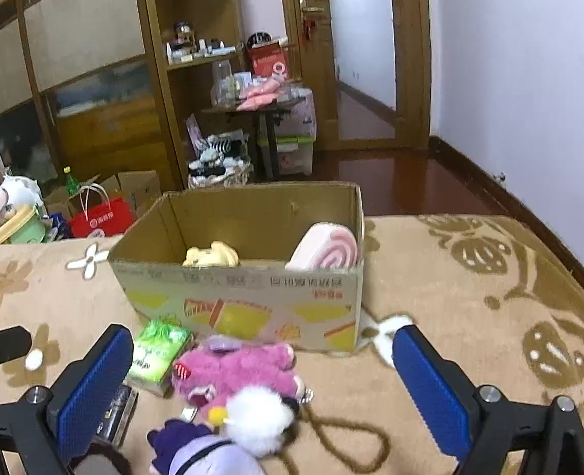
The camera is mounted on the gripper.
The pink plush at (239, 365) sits 24.7 cm from the camera.
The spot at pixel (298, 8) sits 146.5 cm from the camera.
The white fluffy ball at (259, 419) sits 19.8 cm from the camera.
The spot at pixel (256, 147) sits 160.6 cm from the camera.
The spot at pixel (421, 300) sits 33.0 cm from the camera.
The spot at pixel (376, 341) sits 29.5 cm from the camera.
